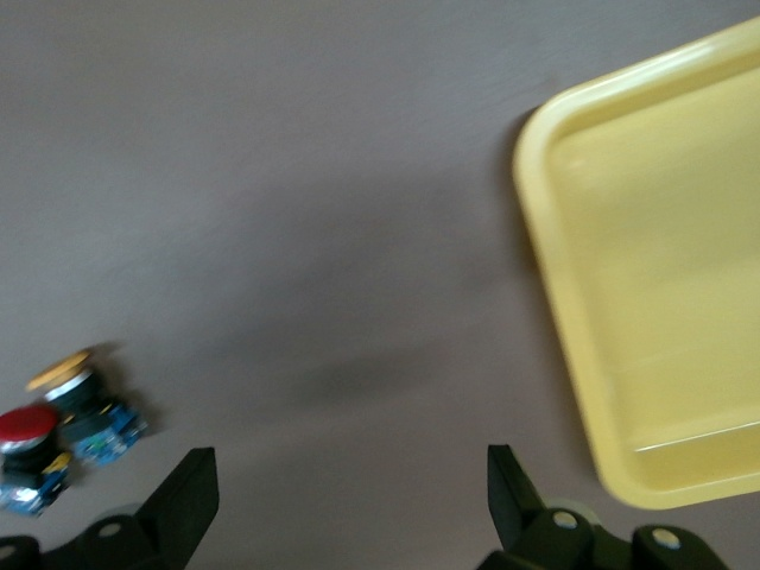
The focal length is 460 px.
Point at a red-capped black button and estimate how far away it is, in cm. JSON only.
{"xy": [30, 422], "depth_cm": 33.0}
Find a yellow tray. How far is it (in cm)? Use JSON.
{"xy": [637, 165], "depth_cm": 26.2}
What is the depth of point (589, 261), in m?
0.279
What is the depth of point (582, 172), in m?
0.265
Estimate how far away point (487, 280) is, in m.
0.288
